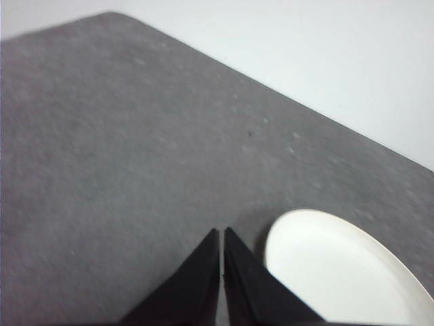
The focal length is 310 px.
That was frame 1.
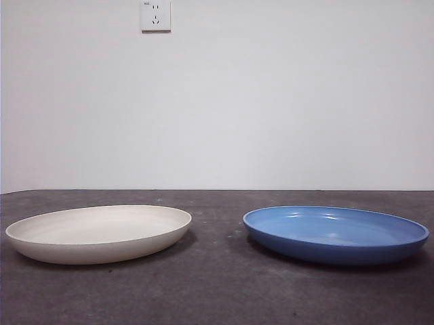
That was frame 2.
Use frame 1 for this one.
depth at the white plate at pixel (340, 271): 32.4 centimeters
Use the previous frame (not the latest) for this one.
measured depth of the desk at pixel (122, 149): 32.1 centimeters
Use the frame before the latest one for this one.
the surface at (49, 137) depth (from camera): 28.9 centimeters
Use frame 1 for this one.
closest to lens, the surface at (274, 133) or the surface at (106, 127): the surface at (106, 127)
